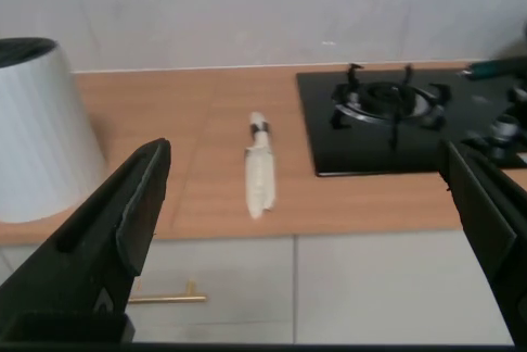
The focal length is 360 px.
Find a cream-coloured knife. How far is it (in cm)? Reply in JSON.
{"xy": [260, 176], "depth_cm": 50.0}
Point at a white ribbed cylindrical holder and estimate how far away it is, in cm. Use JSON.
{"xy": [10, 112], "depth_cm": 37.9}
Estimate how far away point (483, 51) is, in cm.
90.8
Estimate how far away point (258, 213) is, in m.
0.451
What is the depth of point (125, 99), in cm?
74.1
